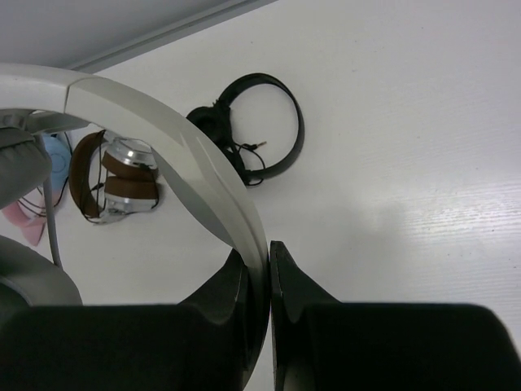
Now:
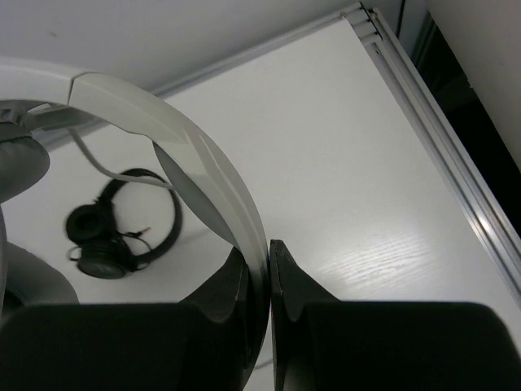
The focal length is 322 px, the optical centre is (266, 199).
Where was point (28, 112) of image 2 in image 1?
on the gripper
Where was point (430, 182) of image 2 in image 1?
out of view
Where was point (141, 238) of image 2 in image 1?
[256, 152]
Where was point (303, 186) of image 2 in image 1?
[460, 125]
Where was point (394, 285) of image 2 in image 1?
out of view
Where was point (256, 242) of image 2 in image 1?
moved
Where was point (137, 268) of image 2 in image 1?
[250, 184]
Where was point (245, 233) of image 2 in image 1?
moved
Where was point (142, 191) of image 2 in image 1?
[262, 100]
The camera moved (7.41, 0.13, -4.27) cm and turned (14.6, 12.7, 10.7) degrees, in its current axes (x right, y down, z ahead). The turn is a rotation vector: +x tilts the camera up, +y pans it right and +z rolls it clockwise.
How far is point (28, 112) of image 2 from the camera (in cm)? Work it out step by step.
Match in image 1: it moves with the camera, so can't triangulate
Estimated depth ≈ 11.0 cm
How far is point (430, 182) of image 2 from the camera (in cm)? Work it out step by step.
Match in image 1: out of view, so can't triangulate
Estimated depth ≈ 43.6 cm
